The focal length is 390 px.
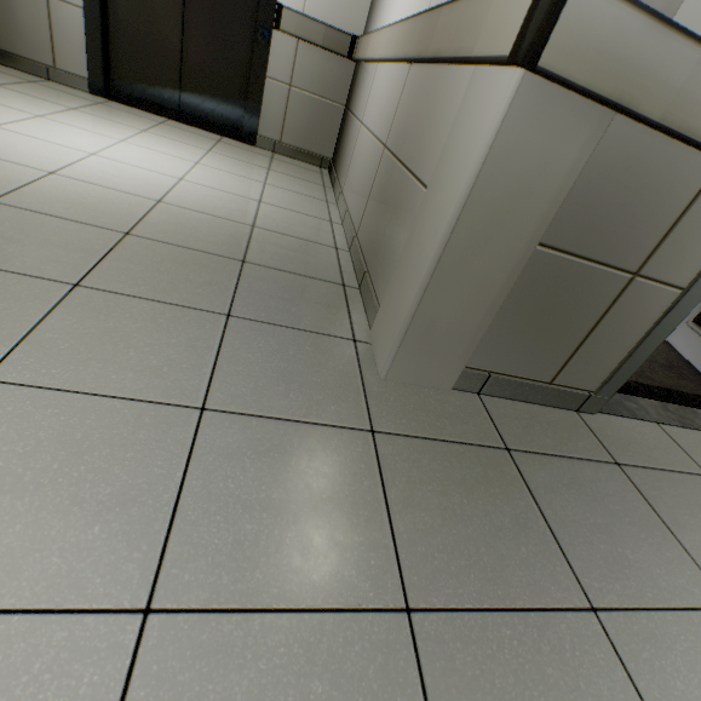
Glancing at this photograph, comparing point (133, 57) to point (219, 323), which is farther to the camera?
point (133, 57)

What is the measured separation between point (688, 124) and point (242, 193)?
2.40 metres

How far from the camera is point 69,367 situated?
1.05 m

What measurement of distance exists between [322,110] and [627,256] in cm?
360

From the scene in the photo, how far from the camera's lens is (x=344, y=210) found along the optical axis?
112 inches

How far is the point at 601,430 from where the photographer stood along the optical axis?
1614 mm

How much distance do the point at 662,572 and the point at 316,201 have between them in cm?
297

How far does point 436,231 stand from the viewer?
1.20 m

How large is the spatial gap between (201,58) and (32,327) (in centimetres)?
374

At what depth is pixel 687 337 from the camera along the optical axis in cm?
279

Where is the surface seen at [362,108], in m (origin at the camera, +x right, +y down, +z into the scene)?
(0.09, -1.82, 2.97)

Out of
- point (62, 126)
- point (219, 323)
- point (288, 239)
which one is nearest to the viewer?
point (219, 323)

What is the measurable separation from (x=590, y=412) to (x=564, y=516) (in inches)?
28.3

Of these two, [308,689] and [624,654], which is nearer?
[308,689]

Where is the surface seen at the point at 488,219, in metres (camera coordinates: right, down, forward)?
(0.40, -0.38, 1.12)

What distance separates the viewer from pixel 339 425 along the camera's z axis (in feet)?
3.86

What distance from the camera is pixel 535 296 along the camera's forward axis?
4.35 feet

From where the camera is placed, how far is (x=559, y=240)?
3.98ft

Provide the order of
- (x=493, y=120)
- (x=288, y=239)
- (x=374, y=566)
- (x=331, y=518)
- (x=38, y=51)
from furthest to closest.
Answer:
(x=38, y=51) → (x=288, y=239) → (x=493, y=120) → (x=331, y=518) → (x=374, y=566)

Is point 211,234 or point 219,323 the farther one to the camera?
point 211,234

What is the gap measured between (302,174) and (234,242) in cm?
202

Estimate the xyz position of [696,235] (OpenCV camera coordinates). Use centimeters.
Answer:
(113, -37, 125)

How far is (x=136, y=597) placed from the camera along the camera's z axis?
2.23 feet
